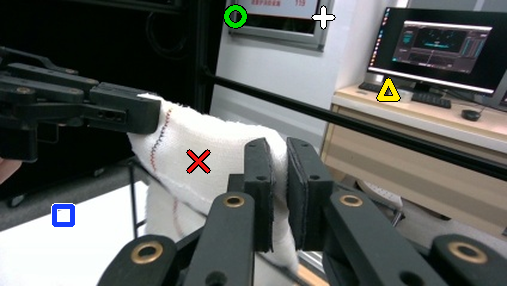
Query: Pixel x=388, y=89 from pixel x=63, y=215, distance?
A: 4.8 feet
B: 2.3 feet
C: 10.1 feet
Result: A: 4.8 feet
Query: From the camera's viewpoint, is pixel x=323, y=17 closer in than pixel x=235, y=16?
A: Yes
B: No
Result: A: Yes
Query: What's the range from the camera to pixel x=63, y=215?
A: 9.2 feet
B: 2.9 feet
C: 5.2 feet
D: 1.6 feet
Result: D: 1.6 feet
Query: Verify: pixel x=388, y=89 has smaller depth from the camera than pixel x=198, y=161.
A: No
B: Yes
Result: A: No
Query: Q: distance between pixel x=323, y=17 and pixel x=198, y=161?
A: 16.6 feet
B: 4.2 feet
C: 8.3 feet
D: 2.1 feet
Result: B: 4.2 feet
